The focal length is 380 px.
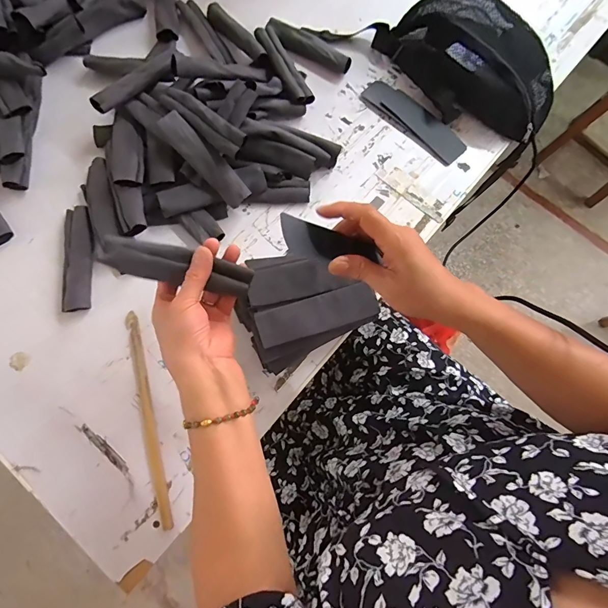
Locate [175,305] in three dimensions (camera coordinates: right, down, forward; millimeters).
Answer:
(-116, 2, 339)

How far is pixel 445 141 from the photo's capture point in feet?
1.942

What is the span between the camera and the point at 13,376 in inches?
18.99

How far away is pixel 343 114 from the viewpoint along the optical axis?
1.983 feet

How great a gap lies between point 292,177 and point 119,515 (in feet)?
1.637

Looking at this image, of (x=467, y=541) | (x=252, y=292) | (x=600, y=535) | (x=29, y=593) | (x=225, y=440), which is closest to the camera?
(x=600, y=535)

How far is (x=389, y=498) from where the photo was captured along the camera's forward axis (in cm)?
30.8

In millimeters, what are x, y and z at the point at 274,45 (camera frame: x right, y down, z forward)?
(-47, -407, 592)

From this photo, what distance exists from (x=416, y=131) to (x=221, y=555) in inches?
24.06

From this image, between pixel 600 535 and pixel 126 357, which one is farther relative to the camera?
pixel 126 357

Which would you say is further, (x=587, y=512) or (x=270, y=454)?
(x=270, y=454)

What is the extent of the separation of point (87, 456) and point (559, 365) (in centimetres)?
53.3

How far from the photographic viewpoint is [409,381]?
22.58 inches

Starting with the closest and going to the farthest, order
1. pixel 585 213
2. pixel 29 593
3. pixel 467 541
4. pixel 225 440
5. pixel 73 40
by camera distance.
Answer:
pixel 467 541 → pixel 225 440 → pixel 73 40 → pixel 29 593 → pixel 585 213

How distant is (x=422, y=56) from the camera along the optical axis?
601 millimetres

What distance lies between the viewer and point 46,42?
57.3 centimetres

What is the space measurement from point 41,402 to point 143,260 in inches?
10.76

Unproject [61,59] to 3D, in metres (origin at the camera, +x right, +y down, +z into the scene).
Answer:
(-0.382, -0.385, 0.594)

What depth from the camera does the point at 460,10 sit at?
587 mm

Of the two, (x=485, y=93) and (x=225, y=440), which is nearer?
(x=225, y=440)

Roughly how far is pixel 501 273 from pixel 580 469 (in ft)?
4.181

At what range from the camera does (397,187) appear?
57.6cm

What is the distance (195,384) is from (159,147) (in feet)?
1.218
